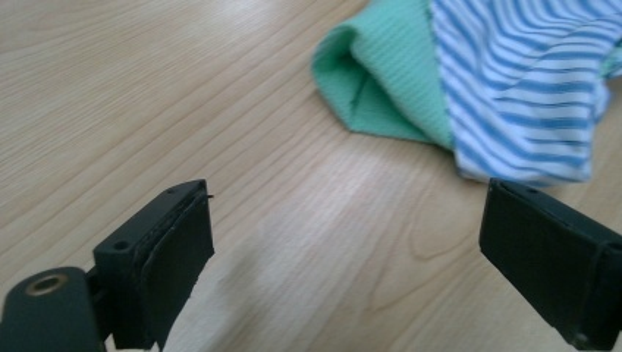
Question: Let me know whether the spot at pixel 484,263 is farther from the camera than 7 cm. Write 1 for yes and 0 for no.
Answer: 1

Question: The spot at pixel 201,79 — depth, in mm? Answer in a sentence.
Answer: Measured from the camera, the spot at pixel 201,79 is 167 mm away.

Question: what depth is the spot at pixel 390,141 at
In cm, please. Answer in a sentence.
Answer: The spot at pixel 390,141 appears at a camera distance of 15.3 cm.

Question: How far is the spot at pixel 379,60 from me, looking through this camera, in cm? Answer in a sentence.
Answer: Measured from the camera, the spot at pixel 379,60 is 14.0 cm away.

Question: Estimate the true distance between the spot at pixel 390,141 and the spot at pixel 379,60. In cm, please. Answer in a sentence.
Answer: The distance from the spot at pixel 390,141 to the spot at pixel 379,60 is 3.7 cm.

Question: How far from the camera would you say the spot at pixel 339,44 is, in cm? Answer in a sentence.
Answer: The estimated depth of the spot at pixel 339,44 from the camera is 14.5 cm.

